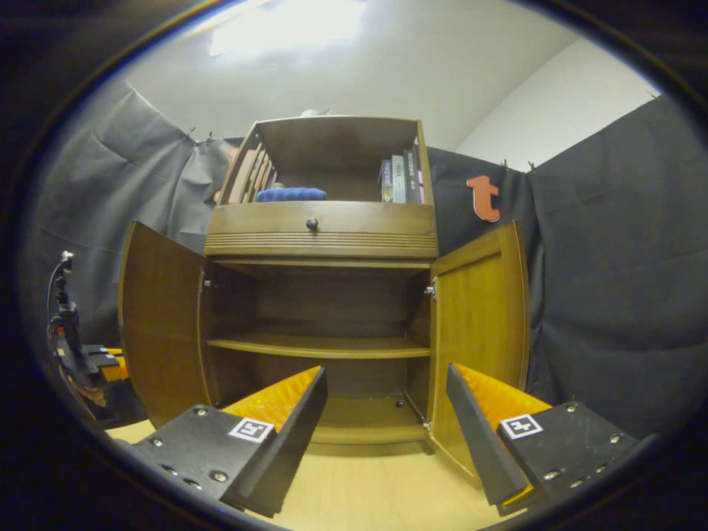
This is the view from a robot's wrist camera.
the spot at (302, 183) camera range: 94.7 centimetres
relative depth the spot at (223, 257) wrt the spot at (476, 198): -50.8 centimetres
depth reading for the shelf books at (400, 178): 68.9 centimetres
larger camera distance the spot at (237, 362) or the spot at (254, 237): The spot at (237, 362)
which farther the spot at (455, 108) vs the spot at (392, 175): The spot at (455, 108)
